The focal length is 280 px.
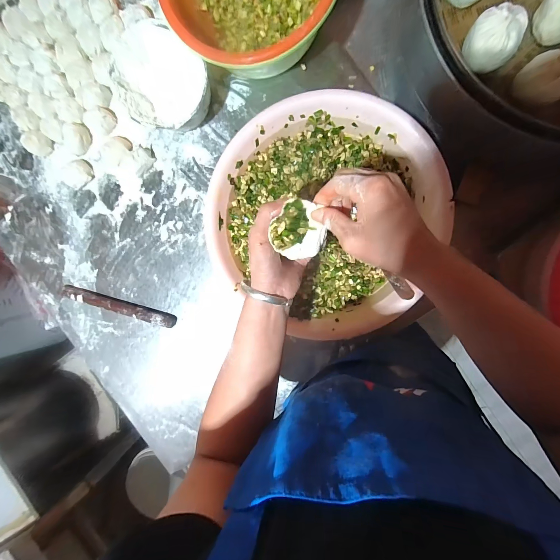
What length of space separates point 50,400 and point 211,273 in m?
0.963

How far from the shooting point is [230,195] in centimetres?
43.8

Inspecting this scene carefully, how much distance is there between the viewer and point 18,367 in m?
1.035

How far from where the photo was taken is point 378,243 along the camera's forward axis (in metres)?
0.229

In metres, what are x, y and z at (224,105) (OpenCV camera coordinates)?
(-0.105, -0.329, 0.518)

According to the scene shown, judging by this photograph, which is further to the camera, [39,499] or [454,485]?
[39,499]

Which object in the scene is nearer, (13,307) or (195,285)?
(195,285)

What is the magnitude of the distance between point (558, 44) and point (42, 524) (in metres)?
1.512

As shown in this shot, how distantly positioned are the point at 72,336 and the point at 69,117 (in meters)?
0.453

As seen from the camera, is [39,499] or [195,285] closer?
[195,285]

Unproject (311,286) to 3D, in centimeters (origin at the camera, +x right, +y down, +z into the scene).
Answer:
(5.0, 1.1, 43.3)

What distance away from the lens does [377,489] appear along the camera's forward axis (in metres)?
0.175

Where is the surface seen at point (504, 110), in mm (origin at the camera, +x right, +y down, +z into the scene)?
(296, -224, 362)

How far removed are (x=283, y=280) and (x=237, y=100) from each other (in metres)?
0.403

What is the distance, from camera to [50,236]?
597 mm

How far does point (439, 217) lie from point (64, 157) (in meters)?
0.699

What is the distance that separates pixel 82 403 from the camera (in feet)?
3.670

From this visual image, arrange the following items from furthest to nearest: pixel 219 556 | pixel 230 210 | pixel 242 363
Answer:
pixel 230 210 > pixel 242 363 > pixel 219 556

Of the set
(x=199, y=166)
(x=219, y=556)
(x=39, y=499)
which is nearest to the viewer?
(x=219, y=556)

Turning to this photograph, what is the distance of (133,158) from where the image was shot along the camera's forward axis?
520mm

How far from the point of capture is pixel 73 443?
107.1 cm

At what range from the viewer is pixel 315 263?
421mm

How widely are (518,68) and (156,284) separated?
69.2 centimetres
